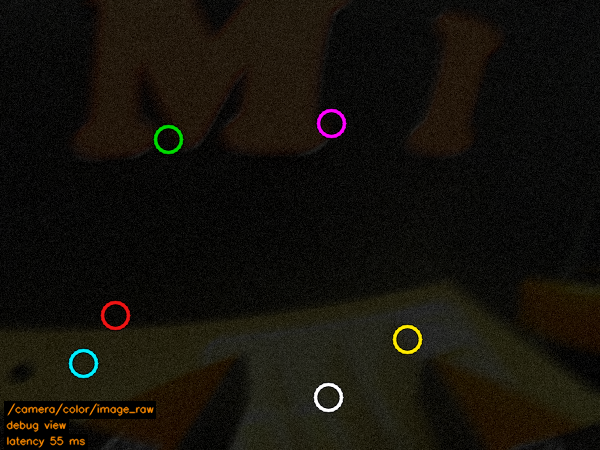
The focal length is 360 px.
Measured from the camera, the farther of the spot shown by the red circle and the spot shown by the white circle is the spot shown by the red circle.
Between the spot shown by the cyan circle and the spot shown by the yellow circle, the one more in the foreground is the spot shown by the yellow circle.
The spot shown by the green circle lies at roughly 466 mm from the camera.
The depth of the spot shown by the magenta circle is 527 mm.
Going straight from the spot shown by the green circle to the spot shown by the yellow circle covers 454 mm.
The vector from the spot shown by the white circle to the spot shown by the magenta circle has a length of 476 mm.
